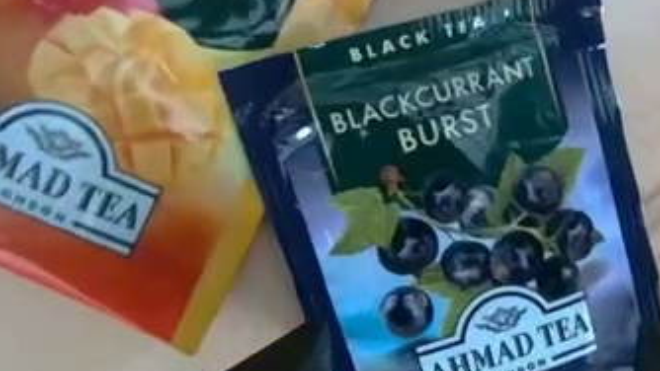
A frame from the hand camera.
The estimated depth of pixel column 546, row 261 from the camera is 11.4 centimeters.
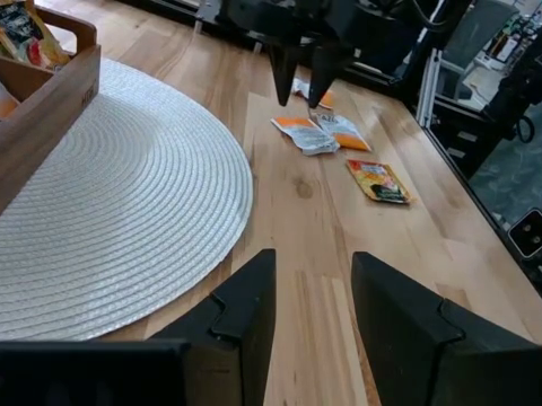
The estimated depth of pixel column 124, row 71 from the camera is 43.3 centimeters.
